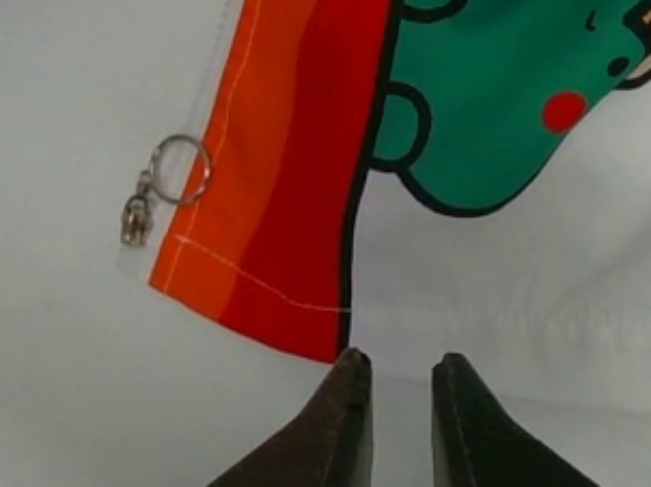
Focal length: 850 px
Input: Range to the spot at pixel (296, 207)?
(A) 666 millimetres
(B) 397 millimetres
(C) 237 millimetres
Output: (C) 237 millimetres
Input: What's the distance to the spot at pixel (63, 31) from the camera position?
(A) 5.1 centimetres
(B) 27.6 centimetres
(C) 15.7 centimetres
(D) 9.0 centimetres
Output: (B) 27.6 centimetres
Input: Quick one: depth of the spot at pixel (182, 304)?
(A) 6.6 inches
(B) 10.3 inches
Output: (B) 10.3 inches
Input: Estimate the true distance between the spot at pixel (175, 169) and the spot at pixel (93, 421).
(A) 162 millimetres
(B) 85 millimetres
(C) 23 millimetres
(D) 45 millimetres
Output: (B) 85 millimetres
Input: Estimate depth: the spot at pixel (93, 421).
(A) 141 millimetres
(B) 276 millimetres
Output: (B) 276 millimetres
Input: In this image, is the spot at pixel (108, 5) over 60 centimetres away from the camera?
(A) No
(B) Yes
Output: (A) No
